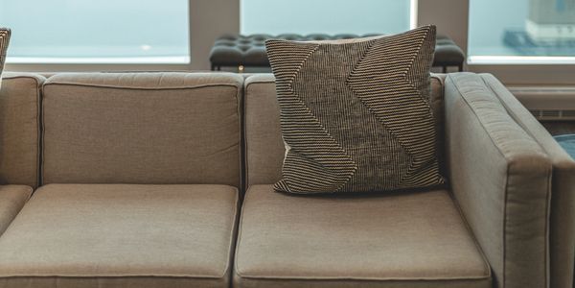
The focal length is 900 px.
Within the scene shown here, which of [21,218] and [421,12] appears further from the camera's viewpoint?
[421,12]

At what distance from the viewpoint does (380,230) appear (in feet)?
7.64

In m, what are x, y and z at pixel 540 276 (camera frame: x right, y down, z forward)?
(0.59, 0.31, 2.10)

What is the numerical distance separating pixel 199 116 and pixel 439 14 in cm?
208

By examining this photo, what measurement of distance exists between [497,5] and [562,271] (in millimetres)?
2587

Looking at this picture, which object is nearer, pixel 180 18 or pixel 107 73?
pixel 107 73

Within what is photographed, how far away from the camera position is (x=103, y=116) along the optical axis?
2.73 meters

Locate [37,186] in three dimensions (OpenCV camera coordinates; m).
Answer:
(-0.77, 0.13, 2.77)

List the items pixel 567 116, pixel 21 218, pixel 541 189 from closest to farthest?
pixel 541 189
pixel 21 218
pixel 567 116

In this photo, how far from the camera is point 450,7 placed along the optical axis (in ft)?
14.6

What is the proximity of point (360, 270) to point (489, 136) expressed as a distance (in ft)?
1.51

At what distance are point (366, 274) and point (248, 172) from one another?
2.44 ft

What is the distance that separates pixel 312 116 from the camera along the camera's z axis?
101 inches

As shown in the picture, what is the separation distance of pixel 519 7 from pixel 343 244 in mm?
2623

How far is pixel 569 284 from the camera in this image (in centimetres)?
215

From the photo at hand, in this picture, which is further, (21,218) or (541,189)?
(21,218)

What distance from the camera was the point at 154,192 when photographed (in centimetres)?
264

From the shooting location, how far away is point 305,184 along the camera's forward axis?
8.43ft

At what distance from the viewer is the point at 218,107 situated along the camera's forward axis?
2.73 meters

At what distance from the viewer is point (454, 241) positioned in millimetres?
2258

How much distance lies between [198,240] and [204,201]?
29 cm

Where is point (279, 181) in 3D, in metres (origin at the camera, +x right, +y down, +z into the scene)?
(-0.02, 0.11, 2.63)

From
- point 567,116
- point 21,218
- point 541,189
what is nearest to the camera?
point 541,189
